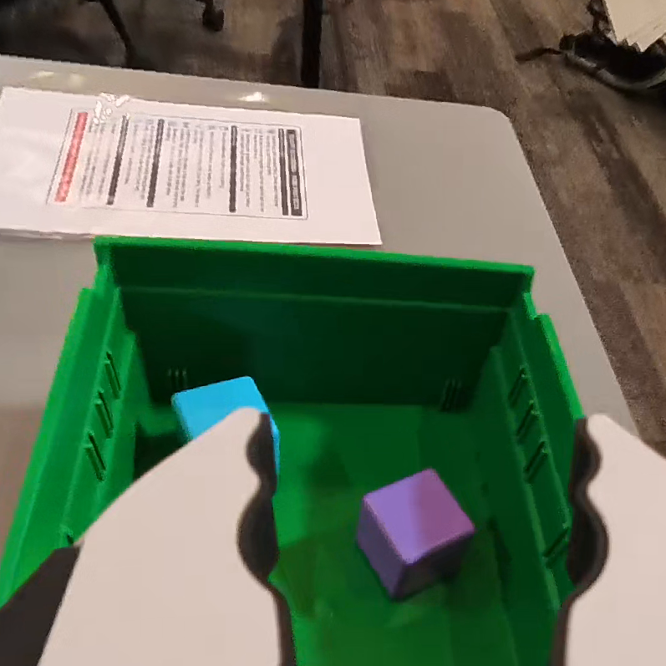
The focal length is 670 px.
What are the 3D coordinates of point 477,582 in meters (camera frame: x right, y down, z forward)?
(0.075, 0.129, 0.322)

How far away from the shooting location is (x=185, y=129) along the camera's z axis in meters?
0.606

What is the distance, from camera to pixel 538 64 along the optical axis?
248.9 cm

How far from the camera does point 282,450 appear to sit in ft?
1.235

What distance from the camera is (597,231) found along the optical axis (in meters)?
1.808

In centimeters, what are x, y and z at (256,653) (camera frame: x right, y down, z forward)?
(-0.8, 3.7, 7.3)

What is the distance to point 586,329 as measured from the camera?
47.3 centimetres

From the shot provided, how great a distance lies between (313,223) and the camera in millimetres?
532

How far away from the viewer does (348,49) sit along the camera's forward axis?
94.91 inches

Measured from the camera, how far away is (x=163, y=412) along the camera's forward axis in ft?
1.285

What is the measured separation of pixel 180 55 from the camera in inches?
88.13
